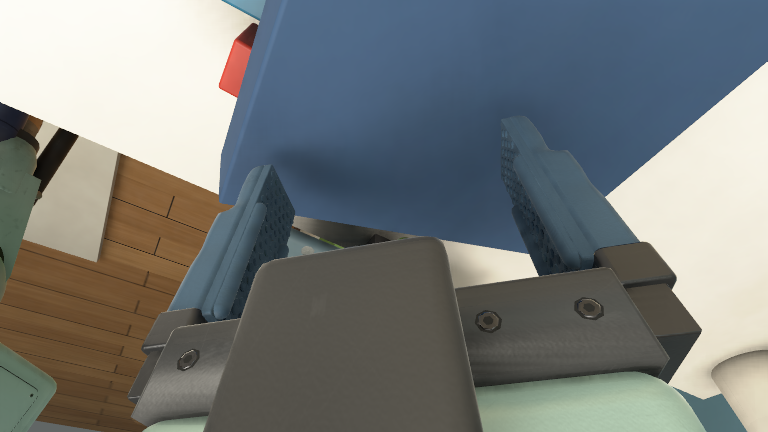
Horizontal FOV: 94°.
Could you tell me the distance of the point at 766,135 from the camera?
0.285m

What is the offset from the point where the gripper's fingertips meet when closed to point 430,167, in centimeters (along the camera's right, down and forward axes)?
(2.4, -0.7, 4.6)

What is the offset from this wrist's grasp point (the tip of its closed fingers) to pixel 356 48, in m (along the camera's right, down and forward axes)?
(-0.013, -0.046, -0.014)

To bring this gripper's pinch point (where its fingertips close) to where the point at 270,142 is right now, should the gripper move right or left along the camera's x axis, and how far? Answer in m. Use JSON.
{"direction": "left", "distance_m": 0.054}

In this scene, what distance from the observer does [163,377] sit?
73 mm

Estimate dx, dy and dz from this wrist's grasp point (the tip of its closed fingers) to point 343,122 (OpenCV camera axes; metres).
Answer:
(-0.021, -0.023, 0.010)

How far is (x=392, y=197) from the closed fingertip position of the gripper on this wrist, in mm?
57

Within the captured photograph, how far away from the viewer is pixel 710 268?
0.391 meters

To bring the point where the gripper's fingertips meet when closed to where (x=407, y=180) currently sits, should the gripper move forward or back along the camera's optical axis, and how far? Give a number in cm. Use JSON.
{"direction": "forward", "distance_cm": 4.9}

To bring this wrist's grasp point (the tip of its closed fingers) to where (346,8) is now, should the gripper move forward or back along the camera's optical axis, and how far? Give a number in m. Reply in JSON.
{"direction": "back", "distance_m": 0.025}

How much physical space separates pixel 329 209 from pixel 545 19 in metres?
0.139

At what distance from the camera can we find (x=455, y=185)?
22.0 cm

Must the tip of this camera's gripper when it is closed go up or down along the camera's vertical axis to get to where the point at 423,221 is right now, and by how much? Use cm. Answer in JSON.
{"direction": "down", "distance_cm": 2.4}

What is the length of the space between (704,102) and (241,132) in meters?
0.270

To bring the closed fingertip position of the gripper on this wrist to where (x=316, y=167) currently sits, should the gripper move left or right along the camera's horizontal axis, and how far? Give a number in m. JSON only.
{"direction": "left", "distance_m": 0.036}

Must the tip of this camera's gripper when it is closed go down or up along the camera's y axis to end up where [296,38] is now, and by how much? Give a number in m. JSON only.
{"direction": "up", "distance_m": 0.046}

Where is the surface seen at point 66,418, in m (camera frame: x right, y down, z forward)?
(-2.249, 1.434, 2.558)

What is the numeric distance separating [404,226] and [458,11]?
13.0 cm

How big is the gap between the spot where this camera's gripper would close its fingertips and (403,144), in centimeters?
3.4

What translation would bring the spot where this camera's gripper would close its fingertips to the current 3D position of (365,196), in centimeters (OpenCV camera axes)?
(-1.3, 0.9, 5.0)
